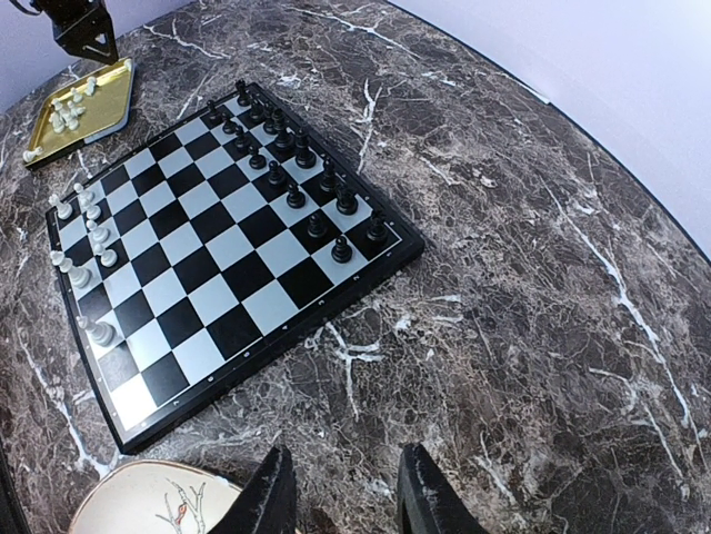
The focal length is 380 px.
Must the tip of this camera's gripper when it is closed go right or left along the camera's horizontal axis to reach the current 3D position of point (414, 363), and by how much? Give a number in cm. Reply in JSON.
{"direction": "right", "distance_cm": 5.0}

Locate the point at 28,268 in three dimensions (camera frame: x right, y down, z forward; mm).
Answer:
(-344, 1, 314)

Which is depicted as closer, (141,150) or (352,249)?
(352,249)

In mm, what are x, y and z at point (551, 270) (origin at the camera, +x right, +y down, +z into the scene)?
(178, 2, 296)

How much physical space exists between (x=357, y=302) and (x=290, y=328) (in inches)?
2.14

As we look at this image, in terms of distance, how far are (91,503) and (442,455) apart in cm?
25.4

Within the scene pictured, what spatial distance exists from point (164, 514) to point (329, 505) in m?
0.117

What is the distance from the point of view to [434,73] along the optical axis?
0.420 metres

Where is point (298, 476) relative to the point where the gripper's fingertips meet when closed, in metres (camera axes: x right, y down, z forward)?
(-0.032, 0.090, 0.139)

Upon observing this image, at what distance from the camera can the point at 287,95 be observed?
40.7cm

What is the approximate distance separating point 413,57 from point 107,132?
403 millimetres

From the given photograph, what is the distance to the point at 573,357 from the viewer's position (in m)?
0.261

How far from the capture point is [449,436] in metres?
0.242

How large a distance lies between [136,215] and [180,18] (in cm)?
47.0

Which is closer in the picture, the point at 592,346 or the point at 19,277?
the point at 592,346

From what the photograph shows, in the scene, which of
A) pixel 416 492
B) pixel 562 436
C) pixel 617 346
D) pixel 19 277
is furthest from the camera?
pixel 19 277

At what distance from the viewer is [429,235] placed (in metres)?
0.315

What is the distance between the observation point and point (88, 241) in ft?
1.002

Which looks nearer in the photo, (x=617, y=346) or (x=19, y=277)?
(x=617, y=346)

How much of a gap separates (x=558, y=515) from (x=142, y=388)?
0.320 meters

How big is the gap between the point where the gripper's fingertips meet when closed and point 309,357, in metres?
0.180

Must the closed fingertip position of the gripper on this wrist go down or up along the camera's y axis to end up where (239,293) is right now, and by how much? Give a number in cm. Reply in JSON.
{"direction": "up", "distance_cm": 3.3}

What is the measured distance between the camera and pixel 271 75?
42.8 cm

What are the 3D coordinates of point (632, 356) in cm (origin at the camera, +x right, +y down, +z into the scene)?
(24.6, 7.5, 25.6)

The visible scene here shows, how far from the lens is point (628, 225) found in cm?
31.4

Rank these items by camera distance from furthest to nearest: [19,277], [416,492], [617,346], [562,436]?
1. [19,277]
2. [617,346]
3. [562,436]
4. [416,492]

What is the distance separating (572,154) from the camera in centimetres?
35.7
